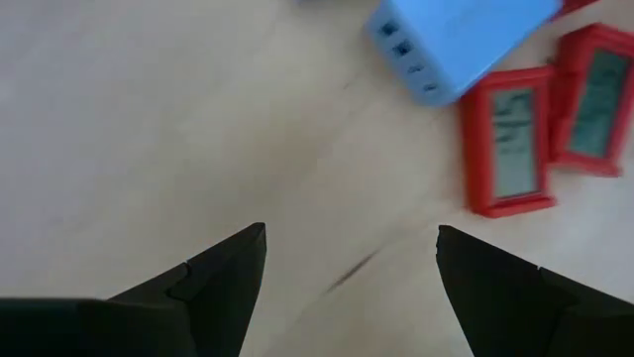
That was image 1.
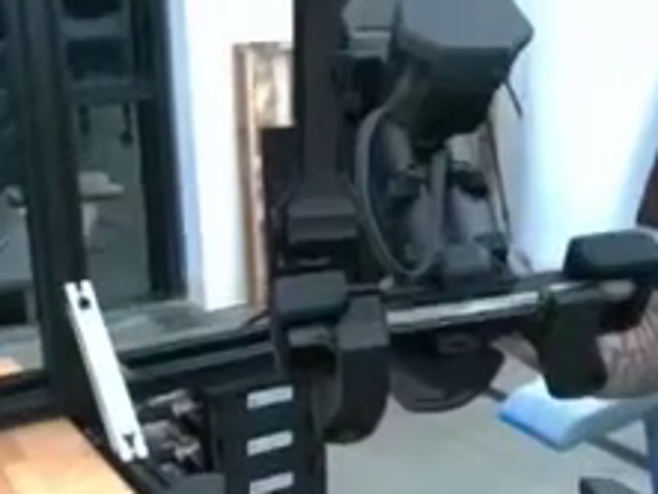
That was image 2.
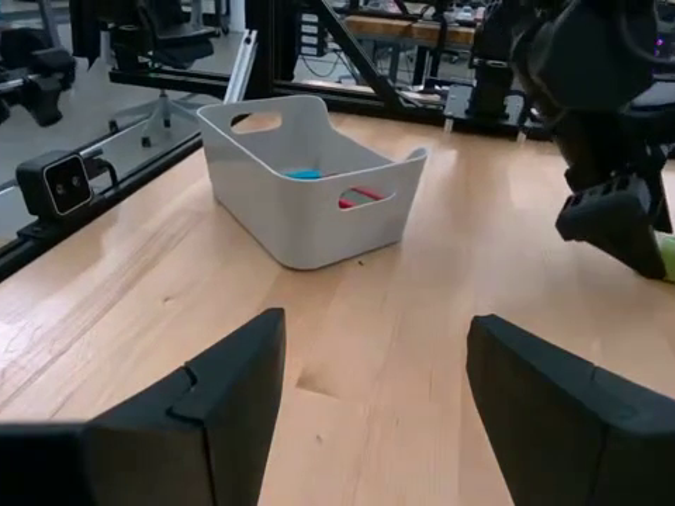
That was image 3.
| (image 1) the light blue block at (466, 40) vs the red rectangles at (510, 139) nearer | The light blue block |
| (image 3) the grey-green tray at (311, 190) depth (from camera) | 31.1cm |
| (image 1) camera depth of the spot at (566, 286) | 6.5cm |
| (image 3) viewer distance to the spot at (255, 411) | 8.0cm |
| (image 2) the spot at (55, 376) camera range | 79.4cm |
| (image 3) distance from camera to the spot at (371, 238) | 37.4cm |
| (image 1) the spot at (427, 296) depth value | 15.6cm |
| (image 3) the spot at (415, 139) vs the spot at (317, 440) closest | The spot at (317, 440) |
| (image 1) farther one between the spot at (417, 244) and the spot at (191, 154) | The spot at (417, 244) |
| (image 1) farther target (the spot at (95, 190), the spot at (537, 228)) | The spot at (537, 228) |
